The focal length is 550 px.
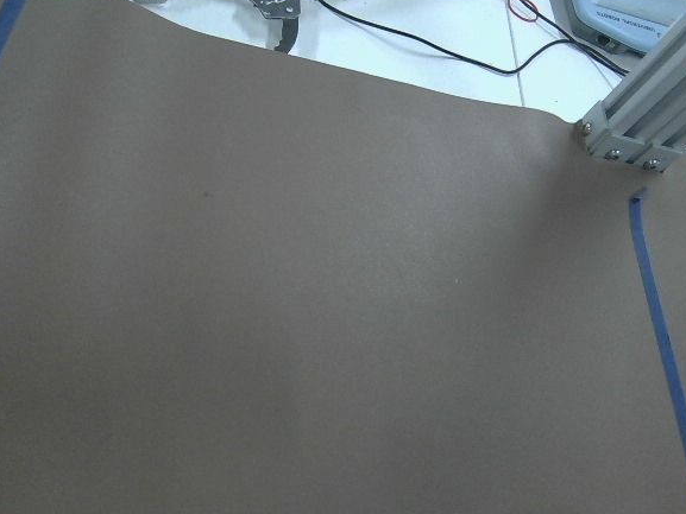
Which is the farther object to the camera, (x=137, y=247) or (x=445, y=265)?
(x=445, y=265)

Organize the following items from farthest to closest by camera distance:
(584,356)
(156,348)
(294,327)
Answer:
(584,356), (294,327), (156,348)

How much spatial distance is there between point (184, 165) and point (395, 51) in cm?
32.6

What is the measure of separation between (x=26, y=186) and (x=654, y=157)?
1.267 ft

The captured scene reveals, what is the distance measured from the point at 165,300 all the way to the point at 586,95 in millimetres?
529

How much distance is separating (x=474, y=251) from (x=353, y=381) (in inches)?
4.40

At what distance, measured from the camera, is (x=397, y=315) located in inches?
11.30

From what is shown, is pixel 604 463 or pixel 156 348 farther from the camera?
pixel 604 463

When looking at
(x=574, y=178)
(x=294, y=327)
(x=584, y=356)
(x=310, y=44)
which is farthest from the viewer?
(x=310, y=44)

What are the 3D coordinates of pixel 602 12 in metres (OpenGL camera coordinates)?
(0.307, 0.290, -0.652)

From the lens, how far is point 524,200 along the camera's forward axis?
351 mm

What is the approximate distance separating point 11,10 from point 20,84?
5.4 centimetres

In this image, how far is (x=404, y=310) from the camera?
289 millimetres

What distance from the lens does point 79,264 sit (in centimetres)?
25.4

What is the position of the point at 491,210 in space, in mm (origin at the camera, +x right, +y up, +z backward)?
(91, 29, -339)

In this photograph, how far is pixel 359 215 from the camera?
31.0 centimetres

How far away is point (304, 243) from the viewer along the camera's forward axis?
292 millimetres

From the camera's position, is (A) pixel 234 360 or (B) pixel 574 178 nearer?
(A) pixel 234 360

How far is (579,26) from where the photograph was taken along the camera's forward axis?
0.656 metres

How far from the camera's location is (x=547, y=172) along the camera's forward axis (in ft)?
1.207

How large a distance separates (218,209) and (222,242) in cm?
2.0

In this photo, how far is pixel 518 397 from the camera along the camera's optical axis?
0.930 feet

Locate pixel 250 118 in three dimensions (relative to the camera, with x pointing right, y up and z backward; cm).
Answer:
(-5.3, 8.0, -32.1)
